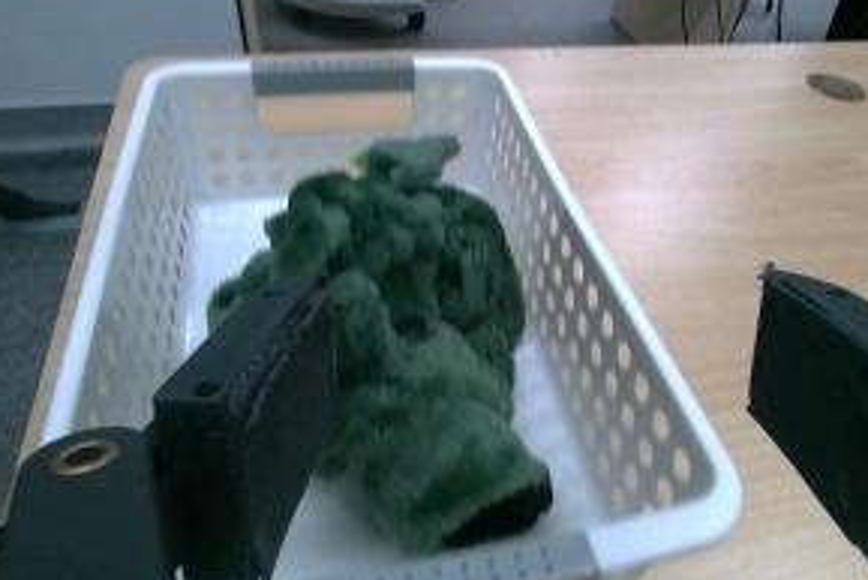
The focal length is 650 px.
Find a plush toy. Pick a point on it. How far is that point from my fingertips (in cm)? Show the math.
Where the fingertips would meet: pixel (533, 320), depth: about 11.4 cm
Plush toy: pixel (400, 235), depth: about 21.2 cm
Forward = object depth - fingertip depth = 21.2 - 11.4 = 9.8 cm
Right of the fingertips: about -3.5 cm
Down from the fingertips: about -2.1 cm
Straight-line distance = sqrt(forward^2 + right^2 + down^2) = sqrt(9.8^2 + (-3.5)^2 + (-2.1)^2) = 10.6 cm
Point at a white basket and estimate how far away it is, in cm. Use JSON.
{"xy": [611, 422], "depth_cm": 23.0}
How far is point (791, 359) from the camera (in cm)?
9.0
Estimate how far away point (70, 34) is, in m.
1.281
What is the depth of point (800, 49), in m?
0.594
